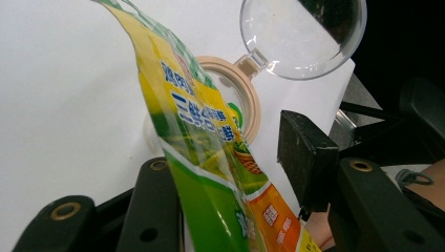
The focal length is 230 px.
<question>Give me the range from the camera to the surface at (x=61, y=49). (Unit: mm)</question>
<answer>214 millimetres or so.</answer>
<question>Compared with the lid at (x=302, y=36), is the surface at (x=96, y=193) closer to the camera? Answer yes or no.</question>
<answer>no</answer>
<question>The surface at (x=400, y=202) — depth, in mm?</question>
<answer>I'd estimate 58 millimetres.</answer>
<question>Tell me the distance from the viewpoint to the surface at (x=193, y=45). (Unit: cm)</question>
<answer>It's roughly 28.1 centimetres from the lens.</answer>
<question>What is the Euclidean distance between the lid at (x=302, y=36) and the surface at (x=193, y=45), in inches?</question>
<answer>Roughly 6.1 inches.</answer>
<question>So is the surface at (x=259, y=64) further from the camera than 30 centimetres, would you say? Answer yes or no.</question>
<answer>no</answer>
